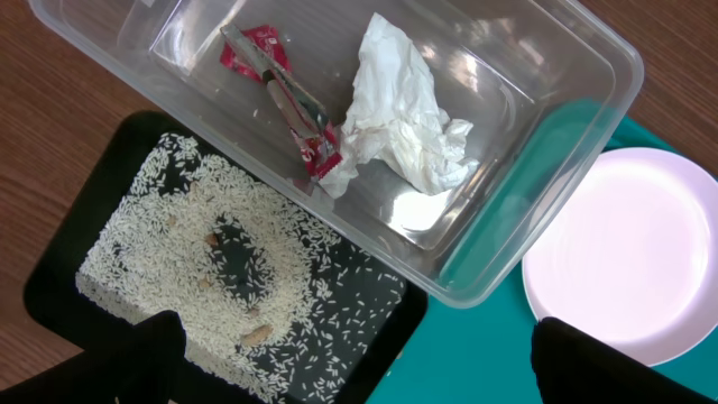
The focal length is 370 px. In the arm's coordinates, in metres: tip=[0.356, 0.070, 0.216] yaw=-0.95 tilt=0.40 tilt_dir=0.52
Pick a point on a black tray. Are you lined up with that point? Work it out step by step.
Black tray: pixel (61, 309)
Going straight down, the gripper lands at: (348, 228)
Gap right in the image ≈ -0.236 m
Gap up in the image ≈ -0.066 m
Image right, in the arm's axes = (cos(yaw), sin(yaw)) = (cos(-0.95), sin(-0.95)) = (0.582, -0.813)
Image up, in the arm's axes = (-sin(yaw), cos(yaw)) = (0.813, 0.582)
Move = gap right × image right + gap up × image up = -0.236 × (0.582, -0.813) + (-0.066) × (0.813, 0.582) = (-0.191, 0.153) m
Goal = tip + move = (0.356, 0.070) + (-0.191, 0.153) = (0.165, 0.223) m
Length of the move = √((-0.191)² + 0.153²) = 0.245 m
Lined up (within 0.02 m)? 0.245 ≥ 0.02, so no
